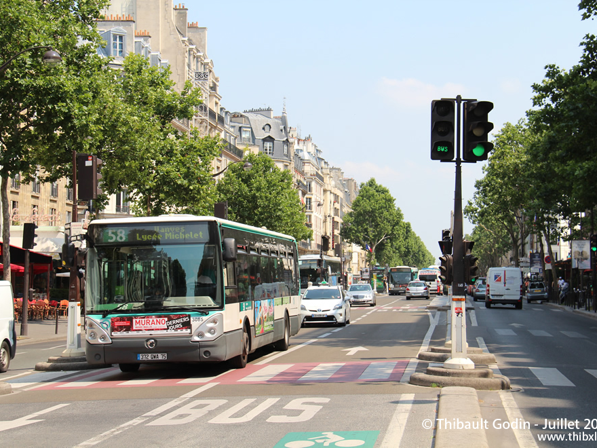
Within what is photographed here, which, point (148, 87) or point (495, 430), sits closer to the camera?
point (495, 430)

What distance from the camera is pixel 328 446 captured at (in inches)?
299

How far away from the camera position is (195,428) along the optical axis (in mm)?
8803

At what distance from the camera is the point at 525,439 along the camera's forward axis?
8116 mm

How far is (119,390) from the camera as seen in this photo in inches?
494

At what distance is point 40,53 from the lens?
88.3 feet

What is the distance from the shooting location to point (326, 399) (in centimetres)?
1085

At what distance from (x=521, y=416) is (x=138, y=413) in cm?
453

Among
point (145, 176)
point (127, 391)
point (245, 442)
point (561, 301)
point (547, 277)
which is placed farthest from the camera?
point (547, 277)

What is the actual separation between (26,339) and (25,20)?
10.3m

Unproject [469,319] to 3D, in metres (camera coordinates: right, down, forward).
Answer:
(7.23, 4.04, 34.97)

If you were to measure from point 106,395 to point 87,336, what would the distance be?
230cm

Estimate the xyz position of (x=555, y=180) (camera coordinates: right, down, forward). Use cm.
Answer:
(1019, -173, 3270)

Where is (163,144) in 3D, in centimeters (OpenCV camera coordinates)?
(-674, -399, 4105)

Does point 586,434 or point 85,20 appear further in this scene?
point 85,20

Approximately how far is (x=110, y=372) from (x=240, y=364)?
2.53 metres

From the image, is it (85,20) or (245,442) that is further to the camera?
(85,20)

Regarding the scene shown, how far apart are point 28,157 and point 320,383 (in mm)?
19529

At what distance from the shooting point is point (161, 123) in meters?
42.8

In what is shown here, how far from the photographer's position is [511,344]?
21140 millimetres

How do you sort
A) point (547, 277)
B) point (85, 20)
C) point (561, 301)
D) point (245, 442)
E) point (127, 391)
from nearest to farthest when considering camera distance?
point (245, 442) < point (127, 391) < point (85, 20) < point (561, 301) < point (547, 277)

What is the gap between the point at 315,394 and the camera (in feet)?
37.5

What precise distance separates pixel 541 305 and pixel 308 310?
1423 inches
